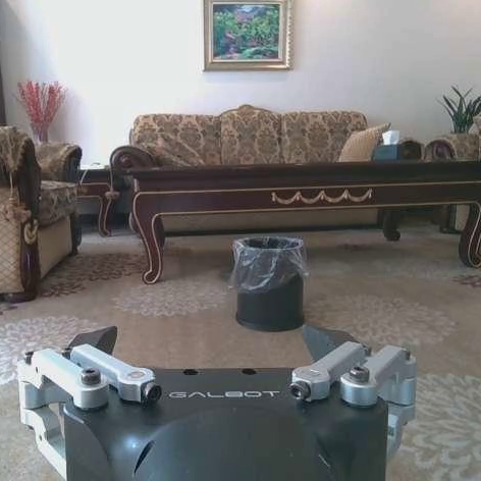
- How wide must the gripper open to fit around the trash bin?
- 0.22 m
